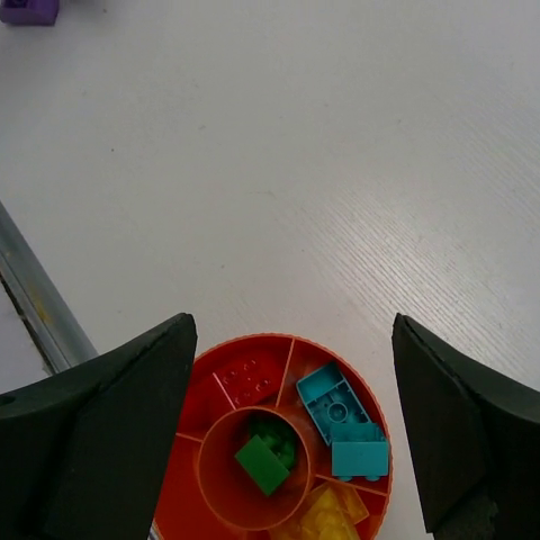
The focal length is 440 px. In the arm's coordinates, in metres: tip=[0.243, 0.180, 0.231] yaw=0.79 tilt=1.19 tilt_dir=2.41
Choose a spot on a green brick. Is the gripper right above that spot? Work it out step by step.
Green brick: pixel (262, 466)
Where the gripper would land: (329, 367)
Error right in the picture ≈ -0.039 m
Error up in the picture ≈ -0.060 m
Picture right, in the arm's axes = (cos(yaw), sin(yaw)) = (cos(0.79), sin(0.79)) = (0.704, 0.710)
Picture up, in the arm's axes = (-sin(yaw), cos(yaw)) = (-0.710, 0.704)
Move = error right * picture right + error up * picture up = -0.039 * (0.704, 0.710) + (-0.060) * (-0.710, 0.704) = (0.015, -0.070) m
Target = tip + move = (0.243, 0.180) + (0.015, -0.070) = (0.258, 0.110) m
Length of the move = sqrt(0.015^2 + (-0.070)^2) = 0.072 m
Lined up (within 0.02 m)? 0.072 >= 0.02, so no
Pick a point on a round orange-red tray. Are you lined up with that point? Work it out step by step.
Round orange-red tray: pixel (185, 516)
Where the gripper would land: (329, 367)
Error right in the picture ≈ -0.090 m
Error up in the picture ≈ -0.092 m
Picture right, in the arm's axes = (cos(yaw), sin(yaw)) = (cos(0.79), sin(0.79)) = (0.704, 0.710)
Picture up, in the arm's axes = (-sin(yaw), cos(yaw)) = (-0.710, 0.704)
Move = error right * picture right + error up * picture up = -0.090 * (0.704, 0.710) + (-0.092) * (-0.710, 0.704) = (0.002, -0.129) m
Target = tip + move = (0.243, 0.180) + (0.002, -0.129) = (0.245, 0.051) m
Length of the move = sqrt(0.002^2 + (-0.129)^2) = 0.129 m
Lined up (within 0.02 m)? 0.129 >= 0.02, so no
